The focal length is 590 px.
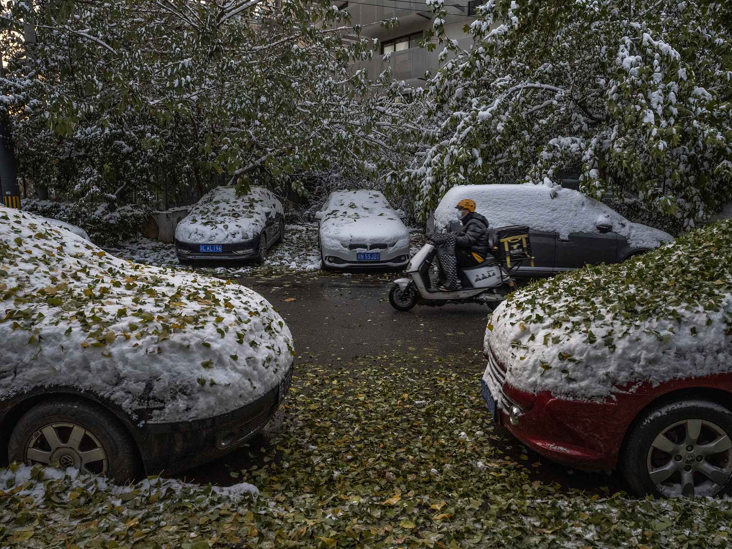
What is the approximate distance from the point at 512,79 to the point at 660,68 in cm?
329

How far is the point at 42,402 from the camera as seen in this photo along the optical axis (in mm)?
3288

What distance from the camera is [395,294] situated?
838cm

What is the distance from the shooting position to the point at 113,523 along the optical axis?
2916mm

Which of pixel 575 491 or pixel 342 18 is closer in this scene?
pixel 575 491

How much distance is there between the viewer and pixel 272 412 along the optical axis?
3.88m

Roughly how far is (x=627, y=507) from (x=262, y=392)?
2.19 meters

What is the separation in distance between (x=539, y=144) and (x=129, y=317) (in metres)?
10.9

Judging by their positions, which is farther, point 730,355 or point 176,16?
point 176,16

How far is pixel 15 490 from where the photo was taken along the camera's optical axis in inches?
124

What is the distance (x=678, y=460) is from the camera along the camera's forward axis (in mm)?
3294

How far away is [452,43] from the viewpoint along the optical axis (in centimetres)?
1183

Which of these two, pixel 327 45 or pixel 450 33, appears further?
pixel 450 33

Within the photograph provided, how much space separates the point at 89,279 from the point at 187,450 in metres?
1.42

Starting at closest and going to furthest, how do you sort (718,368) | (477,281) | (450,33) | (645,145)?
1. (718,368)
2. (477,281)
3. (645,145)
4. (450,33)

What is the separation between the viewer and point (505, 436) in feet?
14.1

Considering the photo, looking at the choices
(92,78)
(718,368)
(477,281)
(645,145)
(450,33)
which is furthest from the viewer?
(450,33)

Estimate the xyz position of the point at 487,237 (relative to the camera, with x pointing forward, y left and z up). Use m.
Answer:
(7.86, -1.63, 0.50)

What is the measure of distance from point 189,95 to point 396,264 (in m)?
5.79

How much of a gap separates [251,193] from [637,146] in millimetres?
8245

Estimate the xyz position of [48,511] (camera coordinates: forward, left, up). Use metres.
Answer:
(3.01, 1.61, -1.20)

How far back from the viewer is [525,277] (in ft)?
31.5

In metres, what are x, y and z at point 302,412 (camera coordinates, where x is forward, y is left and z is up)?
(4.76, 0.51, -1.12)
